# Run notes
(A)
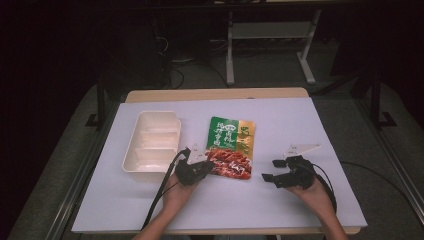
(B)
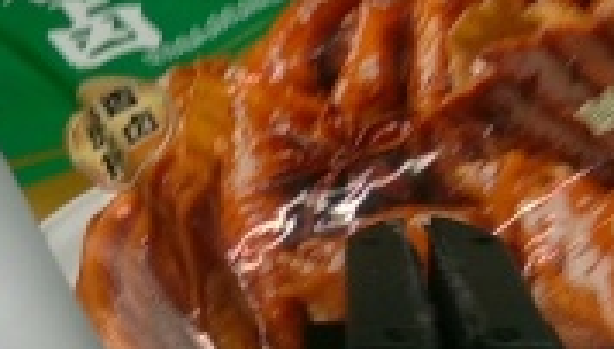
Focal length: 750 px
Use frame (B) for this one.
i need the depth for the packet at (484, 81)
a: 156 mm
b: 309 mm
a
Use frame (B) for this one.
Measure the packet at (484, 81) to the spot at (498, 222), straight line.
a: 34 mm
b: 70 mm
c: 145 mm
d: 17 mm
a
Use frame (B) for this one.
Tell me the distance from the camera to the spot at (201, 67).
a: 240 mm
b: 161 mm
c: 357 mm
b
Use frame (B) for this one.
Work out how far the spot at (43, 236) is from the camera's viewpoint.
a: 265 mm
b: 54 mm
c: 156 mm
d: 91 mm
c
